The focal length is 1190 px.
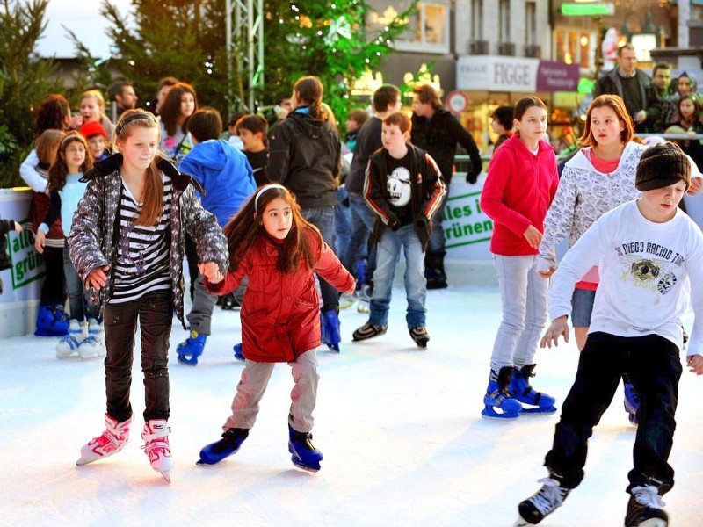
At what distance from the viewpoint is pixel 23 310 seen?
836 centimetres

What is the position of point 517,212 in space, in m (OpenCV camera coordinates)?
(0.78, -0.24, 5.60)

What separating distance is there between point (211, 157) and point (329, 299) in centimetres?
116

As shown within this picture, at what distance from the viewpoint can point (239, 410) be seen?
4.71m

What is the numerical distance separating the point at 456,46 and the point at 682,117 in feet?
81.9

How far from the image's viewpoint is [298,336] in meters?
4.61

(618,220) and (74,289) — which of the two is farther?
(74,289)

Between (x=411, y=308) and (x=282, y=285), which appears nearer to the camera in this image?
(x=282, y=285)

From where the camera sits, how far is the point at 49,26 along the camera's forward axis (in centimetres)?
1250

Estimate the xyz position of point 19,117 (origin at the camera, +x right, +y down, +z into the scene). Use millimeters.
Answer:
(-2759, -1217, 9891)

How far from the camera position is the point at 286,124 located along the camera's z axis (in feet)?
25.0

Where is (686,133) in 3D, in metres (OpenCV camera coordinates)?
(3.13, -1.21, 11.09)

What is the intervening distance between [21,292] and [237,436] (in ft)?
13.5

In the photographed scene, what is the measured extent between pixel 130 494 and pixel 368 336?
374cm

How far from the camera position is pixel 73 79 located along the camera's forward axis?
428 inches

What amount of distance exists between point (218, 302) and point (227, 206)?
8.25 feet

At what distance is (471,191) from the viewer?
1110 cm

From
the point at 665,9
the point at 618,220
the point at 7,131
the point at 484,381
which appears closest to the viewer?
the point at 618,220

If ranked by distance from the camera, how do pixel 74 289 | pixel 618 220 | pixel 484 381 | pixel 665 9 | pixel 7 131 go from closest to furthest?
pixel 618 220
pixel 484 381
pixel 74 289
pixel 7 131
pixel 665 9

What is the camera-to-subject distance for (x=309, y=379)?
460 cm

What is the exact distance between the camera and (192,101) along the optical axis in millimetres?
8820

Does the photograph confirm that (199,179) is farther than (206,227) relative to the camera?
Yes

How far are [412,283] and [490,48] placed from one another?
103 feet
